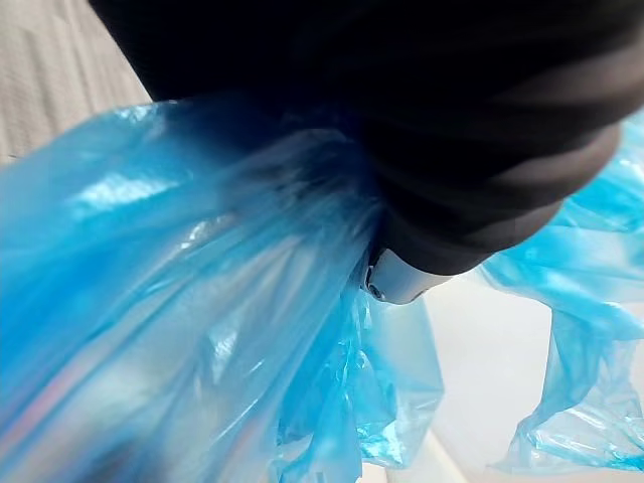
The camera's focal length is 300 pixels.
Report the depth value at pixel x=82, y=209. Answer: Looks like 9 cm.
What distance separates pixel x=150, y=235 from the camera? Answer: Maybe 9 cm.
Which is the far one, pixel x=182, y=203 or pixel x=17, y=51? Answer: The more distant is pixel x=17, y=51.
What is the distance between the camera and pixel x=44, y=299? Answer: About 8 cm from the camera.
How far is pixel x=17, y=51 from pixel x=133, y=177? Answer: Best guess: 93 cm.
need distance pixel x=150, y=235 to pixel x=40, y=360 Answer: It's about 4 cm.
